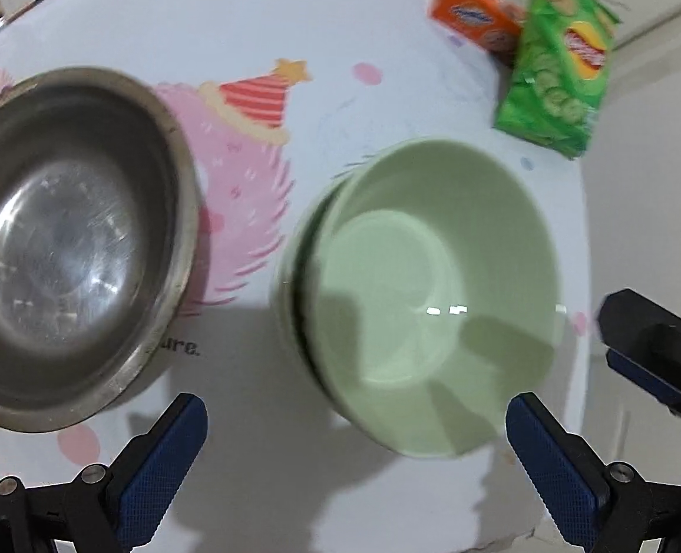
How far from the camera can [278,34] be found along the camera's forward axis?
0.242m

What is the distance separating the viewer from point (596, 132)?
3.228 feet

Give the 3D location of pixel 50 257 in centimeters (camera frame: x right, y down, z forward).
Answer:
(-17.3, -1.4, 16.6)

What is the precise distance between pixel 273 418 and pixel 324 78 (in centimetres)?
24.1

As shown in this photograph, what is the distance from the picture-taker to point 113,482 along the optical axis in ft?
0.200

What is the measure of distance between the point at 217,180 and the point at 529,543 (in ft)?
4.989

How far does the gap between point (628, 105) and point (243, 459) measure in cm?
138.8

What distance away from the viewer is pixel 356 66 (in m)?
0.260

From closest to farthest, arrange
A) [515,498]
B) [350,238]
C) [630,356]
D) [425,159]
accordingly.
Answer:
[630,356] < [425,159] < [350,238] < [515,498]

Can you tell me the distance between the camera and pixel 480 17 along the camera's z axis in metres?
0.283

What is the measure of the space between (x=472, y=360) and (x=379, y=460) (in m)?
0.105

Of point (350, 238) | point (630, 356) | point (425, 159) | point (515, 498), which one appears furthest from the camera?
point (515, 498)

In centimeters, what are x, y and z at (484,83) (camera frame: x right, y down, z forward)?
(14.3, -19.7, 31.0)

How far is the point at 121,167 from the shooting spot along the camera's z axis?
17.8 cm

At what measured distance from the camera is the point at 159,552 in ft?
0.522

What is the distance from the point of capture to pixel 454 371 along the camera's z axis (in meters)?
0.165

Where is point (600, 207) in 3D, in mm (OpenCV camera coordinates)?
(869, -246, 979)

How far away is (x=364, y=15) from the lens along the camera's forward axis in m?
0.275

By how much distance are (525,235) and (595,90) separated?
0.882ft

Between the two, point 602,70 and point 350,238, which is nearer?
point 350,238

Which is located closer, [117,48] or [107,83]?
[107,83]

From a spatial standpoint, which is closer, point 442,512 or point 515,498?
point 442,512

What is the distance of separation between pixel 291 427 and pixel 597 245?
1.197 metres
